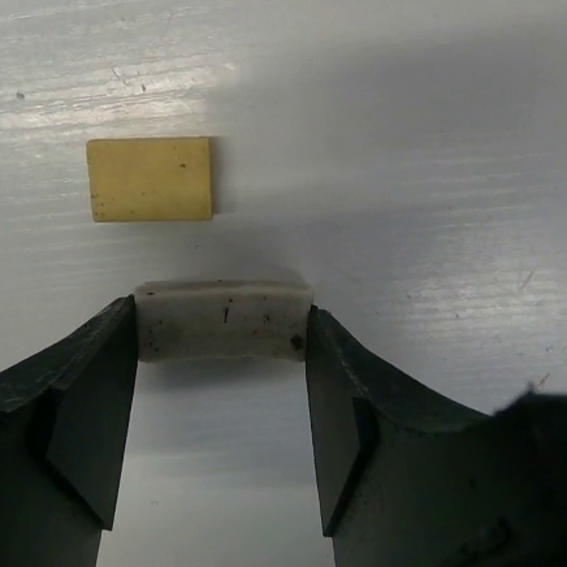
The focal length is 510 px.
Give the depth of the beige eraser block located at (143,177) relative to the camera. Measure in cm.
The distance between the lens and the beige eraser block located at (143,177) is 13.4 cm.
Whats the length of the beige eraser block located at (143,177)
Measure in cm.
The true length of the beige eraser block located at (143,177), not its pixel size, is 3.1 cm.
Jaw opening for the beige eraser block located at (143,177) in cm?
The breadth of the beige eraser block located at (143,177) is about 2.1 cm.
